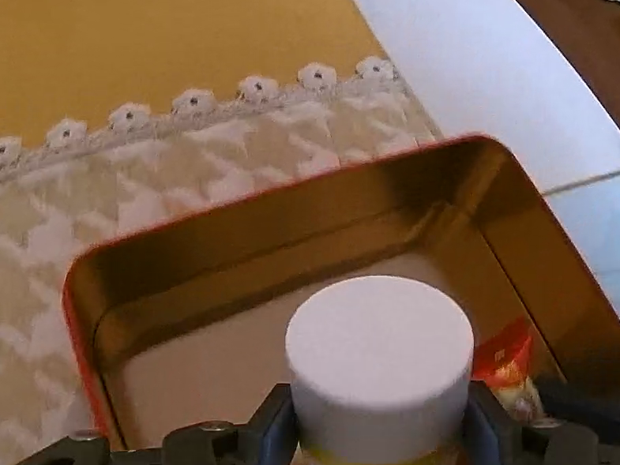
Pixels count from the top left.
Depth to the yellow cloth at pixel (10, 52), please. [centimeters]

28.3 cm.

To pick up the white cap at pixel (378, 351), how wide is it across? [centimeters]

3.9 cm.

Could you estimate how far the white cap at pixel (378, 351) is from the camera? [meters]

0.129 m.

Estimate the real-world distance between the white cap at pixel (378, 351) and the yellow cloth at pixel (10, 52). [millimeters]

301 mm.

